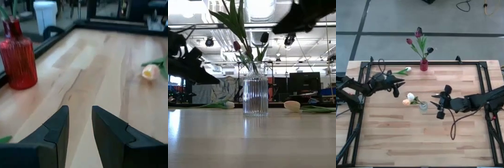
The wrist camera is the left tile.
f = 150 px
**Question:** The red vase at (x=17, y=58) — how wide is it in reality?
**Answer:** Looks like 5.5 centimetres.

**Question:** What's the camera depth reading for the peach tulip at (x=149, y=72)?
**Answer:** Roughly 29.6 centimetres.

**Question:** Need the red vase at (x=17, y=58)'s length.
**Answer:** About 11.8 centimetres.

